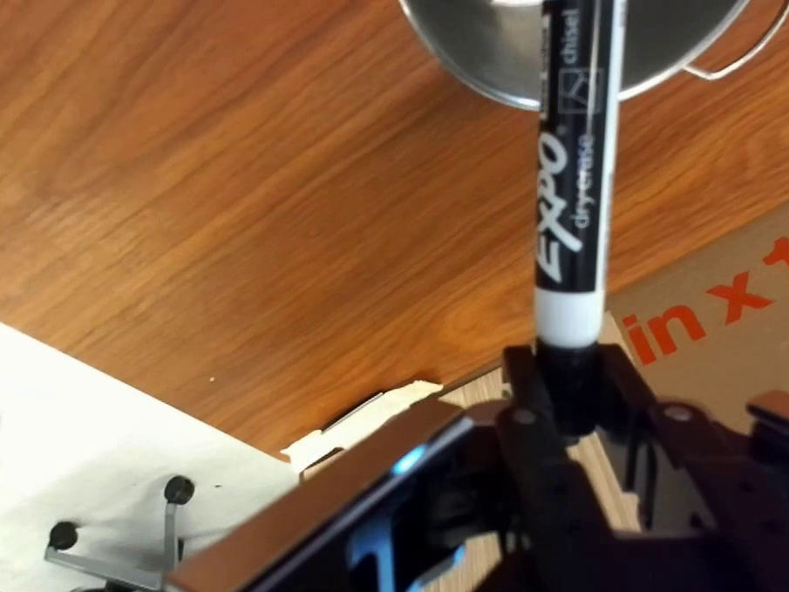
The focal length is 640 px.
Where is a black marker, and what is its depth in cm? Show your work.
Position in the image: (574, 182)
Edge pixels: (537, 214), (610, 219)
Span in the image = sqrt((610 - 537)^2 + (219 - 214)^2) = 73 px
Real span: about 1.6 cm
Distance = focal length * real span / span in the image = 640 * 1.6 / 73 = 14.0 cm
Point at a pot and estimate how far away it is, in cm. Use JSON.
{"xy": [487, 51], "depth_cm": 18.2}
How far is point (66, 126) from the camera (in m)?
0.223
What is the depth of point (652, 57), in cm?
16.6
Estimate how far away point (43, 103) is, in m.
0.216
